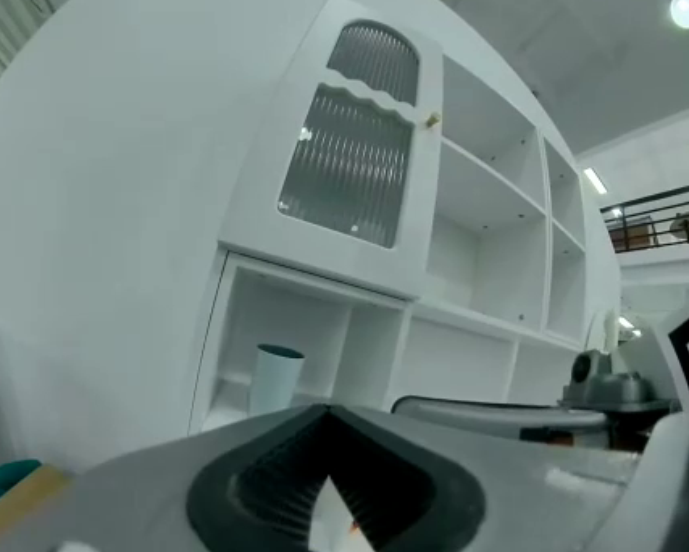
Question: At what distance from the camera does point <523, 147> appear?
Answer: 24.6 in.

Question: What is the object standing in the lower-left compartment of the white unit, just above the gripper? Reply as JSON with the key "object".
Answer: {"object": "cup"}

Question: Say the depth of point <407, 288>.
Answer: 13.7 in.

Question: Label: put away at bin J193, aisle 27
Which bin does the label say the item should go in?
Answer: The item should go in bin J193.

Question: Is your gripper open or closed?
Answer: It looks closed.

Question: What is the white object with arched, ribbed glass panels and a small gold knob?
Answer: It is a cabinet door.

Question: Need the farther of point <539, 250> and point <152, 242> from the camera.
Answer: Point <539, 250>.

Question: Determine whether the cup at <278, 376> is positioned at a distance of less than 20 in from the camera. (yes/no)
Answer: Yes.

